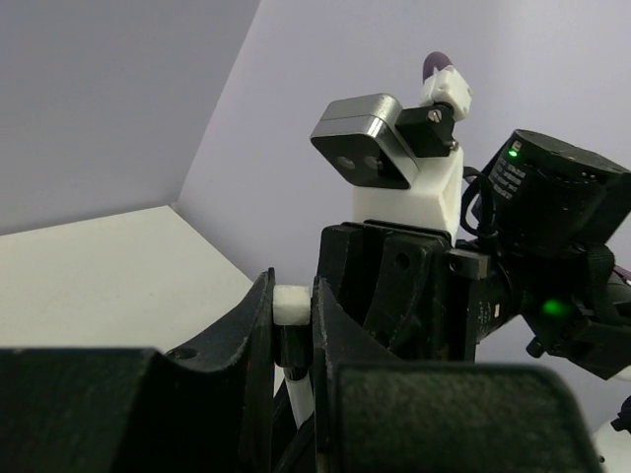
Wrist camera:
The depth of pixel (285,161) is seventy-seven centimetres.
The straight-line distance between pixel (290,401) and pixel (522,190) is fifteen centimetres.
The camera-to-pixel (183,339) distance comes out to sixty-two centimetres.
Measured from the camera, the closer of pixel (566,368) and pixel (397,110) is pixel (397,110).
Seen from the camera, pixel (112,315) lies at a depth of fifty-eight centimetres.
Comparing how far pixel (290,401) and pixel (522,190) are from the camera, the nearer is pixel (290,401).
